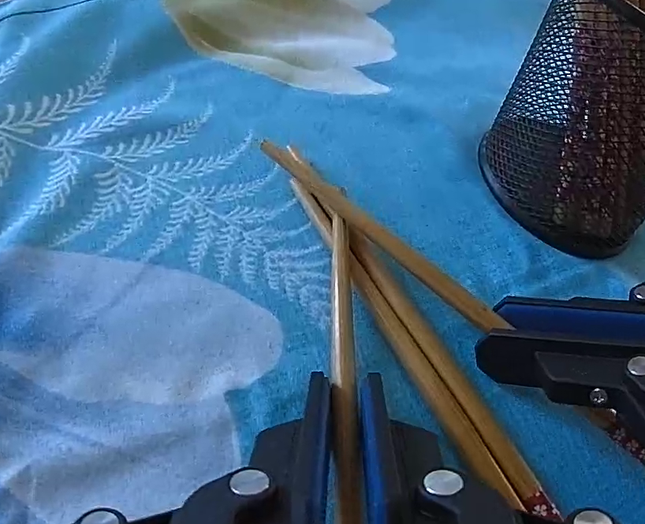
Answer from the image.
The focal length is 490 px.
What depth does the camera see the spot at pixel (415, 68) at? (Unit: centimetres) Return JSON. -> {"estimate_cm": 23.3}
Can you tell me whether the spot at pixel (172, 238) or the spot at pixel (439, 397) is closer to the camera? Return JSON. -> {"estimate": "spot at pixel (439, 397)"}
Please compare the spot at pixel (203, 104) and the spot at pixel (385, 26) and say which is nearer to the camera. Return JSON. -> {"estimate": "spot at pixel (203, 104)"}
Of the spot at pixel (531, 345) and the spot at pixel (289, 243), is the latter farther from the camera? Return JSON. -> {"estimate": true}
